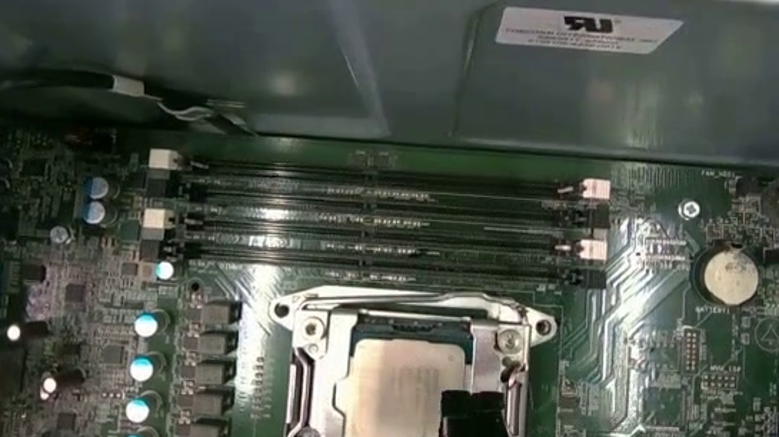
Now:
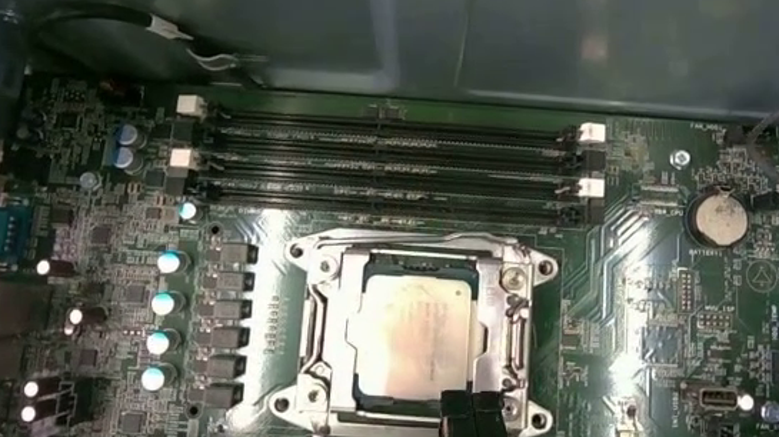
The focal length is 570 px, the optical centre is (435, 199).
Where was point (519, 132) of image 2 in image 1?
[518, 181]
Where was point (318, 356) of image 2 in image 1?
[304, 421]
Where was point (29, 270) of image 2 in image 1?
[1, 331]
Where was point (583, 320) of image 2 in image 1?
[582, 382]
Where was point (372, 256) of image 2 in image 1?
[360, 317]
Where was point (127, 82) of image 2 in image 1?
[97, 126]
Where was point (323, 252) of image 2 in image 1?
[309, 313]
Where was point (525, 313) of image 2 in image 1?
[521, 377]
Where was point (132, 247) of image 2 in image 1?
[108, 306]
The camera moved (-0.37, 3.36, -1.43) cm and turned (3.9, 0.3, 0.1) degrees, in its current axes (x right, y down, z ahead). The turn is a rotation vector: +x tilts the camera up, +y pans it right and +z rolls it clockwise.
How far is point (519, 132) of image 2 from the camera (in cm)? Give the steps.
In image 1: (518, 181)
Lens distortion: small
Corrected for the turn = (518, 181) rotated by (-3.9, -0.3, -0.1) degrees = (515, 220)
Disparity in y = 220 - 132 = 88 px
Pixels from centre = 220 - 199 = 21 px
Depth = (focal length * move down - pixels from centre * move ahead) / disparity = (570 * 3.36 - 21 * (-1.43)) / 88 = (1915.2 - (-30.03)) / 88 = 1945.23 / 88 = 22.1 cm
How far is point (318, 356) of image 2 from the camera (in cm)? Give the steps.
In image 1: (304, 421)
Lens distortion: small
Corrected for the turn = (304, 421) rotated by (-3.9, -0.3, -0.1) degrees = (297, 468)
Disparity in y = 468 - 356 = 112 px
Pixels from centre = 468 - 199 = 269 px
Depth = (focal length * move down - pixels from centre * move ahead) / disparity = (570 * 3.36 - 269 * (-1.43)) / 112 = (1915.2 - (-384.67)) / 112 = 2299.87 / 112 = 20.5 cm
